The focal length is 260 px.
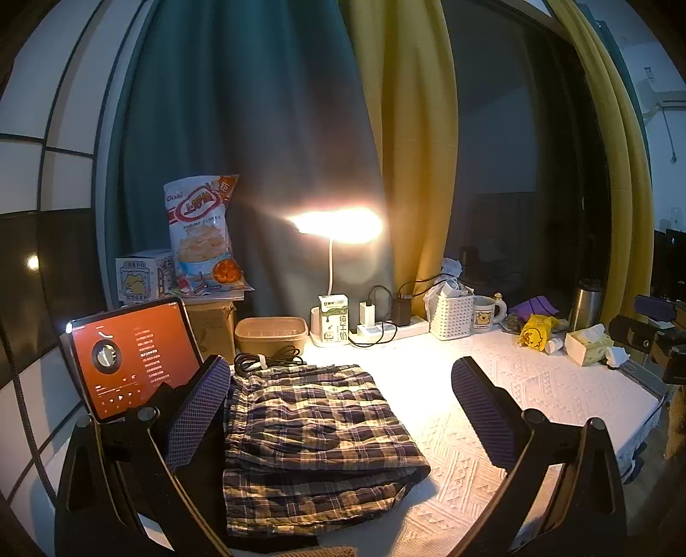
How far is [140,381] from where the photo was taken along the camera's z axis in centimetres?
32.8

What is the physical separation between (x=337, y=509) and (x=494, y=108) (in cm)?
121.3

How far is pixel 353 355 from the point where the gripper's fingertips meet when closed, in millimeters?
469

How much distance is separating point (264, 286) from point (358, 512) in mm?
550

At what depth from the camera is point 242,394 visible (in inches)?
13.24

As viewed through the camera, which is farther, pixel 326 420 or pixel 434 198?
pixel 434 198

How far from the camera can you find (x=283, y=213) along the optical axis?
57.3 cm

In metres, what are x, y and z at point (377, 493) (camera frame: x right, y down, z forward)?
(0.039, 0.224, 0.216)

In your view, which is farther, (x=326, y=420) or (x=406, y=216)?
(x=406, y=216)

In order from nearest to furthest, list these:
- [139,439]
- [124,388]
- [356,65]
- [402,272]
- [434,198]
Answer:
1. [139,439]
2. [124,388]
3. [356,65]
4. [434,198]
5. [402,272]

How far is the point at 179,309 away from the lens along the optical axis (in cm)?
42.3

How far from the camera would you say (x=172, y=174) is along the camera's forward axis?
1.734 ft

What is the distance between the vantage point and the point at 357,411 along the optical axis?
349 mm

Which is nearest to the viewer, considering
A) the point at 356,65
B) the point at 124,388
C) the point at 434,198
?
the point at 124,388

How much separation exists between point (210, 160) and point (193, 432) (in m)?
0.666

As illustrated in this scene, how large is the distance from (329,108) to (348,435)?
604 millimetres

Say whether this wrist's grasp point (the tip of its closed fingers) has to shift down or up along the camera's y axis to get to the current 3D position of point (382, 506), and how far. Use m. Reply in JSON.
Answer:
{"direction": "down", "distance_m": 0.191}

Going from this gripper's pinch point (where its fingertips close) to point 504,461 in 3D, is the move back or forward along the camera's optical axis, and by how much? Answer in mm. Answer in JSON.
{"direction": "back", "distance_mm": 74}

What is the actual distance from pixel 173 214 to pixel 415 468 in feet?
2.219

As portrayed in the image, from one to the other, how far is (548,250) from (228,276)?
1073 millimetres

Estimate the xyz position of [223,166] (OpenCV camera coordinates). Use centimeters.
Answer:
(-29.5, -29.5, 56.9)

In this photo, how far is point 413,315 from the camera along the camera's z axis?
2.379 ft

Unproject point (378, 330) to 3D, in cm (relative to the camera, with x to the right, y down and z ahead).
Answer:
(9.2, 11.6, 65.2)

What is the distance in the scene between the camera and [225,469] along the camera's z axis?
8.82 inches

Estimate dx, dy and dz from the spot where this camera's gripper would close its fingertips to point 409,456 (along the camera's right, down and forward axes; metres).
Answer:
(0.082, 0.171, 0.130)

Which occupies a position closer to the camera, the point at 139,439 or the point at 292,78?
the point at 139,439

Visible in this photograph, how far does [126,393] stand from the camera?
30.4 cm
